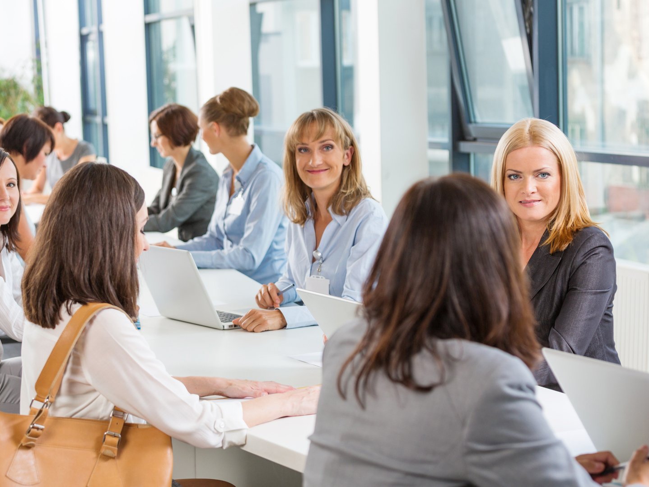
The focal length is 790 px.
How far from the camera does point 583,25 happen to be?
351 centimetres

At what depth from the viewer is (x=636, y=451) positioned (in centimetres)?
118

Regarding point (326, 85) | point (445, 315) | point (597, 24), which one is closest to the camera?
point (445, 315)

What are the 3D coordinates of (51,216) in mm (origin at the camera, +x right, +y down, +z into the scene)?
(-541, -54, 1559)

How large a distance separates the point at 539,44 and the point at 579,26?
19cm

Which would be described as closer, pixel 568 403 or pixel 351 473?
pixel 351 473

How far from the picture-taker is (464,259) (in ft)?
3.31

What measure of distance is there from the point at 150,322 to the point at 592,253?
4.72ft

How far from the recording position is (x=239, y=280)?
10.6ft

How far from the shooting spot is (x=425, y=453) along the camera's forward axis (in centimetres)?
99

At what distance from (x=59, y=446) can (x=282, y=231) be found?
2235 mm

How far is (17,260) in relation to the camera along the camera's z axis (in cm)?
287

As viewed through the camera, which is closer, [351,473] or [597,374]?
[351,473]

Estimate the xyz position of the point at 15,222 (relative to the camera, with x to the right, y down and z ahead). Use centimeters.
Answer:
(-104, -7, 266)

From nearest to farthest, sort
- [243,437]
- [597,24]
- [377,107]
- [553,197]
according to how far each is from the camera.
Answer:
[243,437] < [553,197] < [597,24] < [377,107]

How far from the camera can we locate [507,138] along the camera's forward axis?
2096 millimetres

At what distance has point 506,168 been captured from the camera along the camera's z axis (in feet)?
6.89

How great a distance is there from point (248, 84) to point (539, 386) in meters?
4.84

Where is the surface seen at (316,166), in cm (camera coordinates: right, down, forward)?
(-3, -26, 265)

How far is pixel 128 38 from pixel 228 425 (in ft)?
22.7

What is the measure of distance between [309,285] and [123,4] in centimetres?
609

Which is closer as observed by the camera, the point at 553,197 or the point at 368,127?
the point at 553,197

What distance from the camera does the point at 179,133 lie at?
4.42 m
